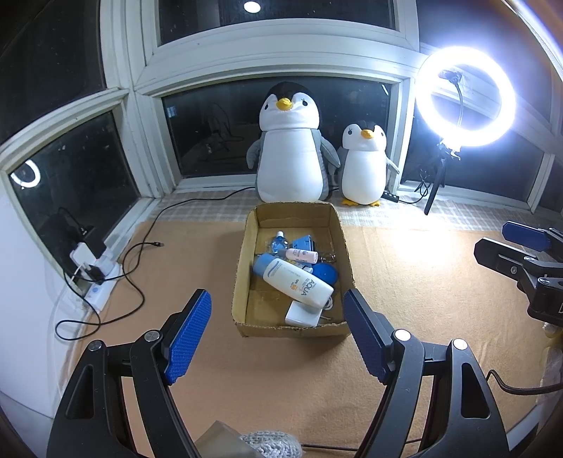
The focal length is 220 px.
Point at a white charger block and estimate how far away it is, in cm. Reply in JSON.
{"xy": [302, 314], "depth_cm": 29.7}
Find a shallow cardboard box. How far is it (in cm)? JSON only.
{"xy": [243, 253], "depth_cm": 35.8}
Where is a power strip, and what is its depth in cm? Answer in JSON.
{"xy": [101, 292], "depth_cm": 33.4}
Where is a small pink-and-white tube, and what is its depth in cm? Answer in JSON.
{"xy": [302, 254], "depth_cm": 36.7}
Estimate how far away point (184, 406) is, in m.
0.215
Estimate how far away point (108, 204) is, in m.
0.467
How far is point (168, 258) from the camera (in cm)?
43.5
